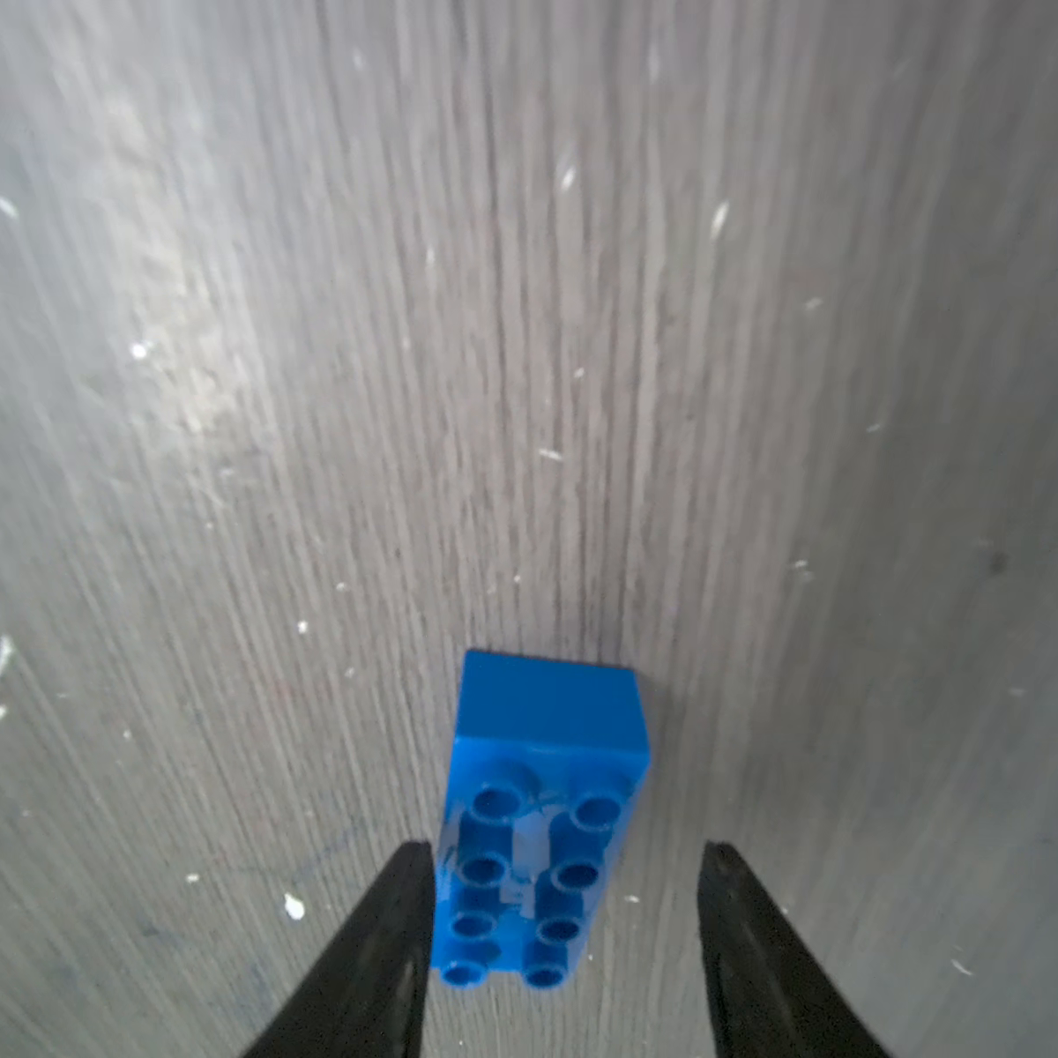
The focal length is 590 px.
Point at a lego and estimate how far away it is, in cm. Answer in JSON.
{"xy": [550, 729], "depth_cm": 9.3}
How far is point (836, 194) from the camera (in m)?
0.074
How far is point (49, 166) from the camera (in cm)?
6.8
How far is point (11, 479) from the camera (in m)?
0.084
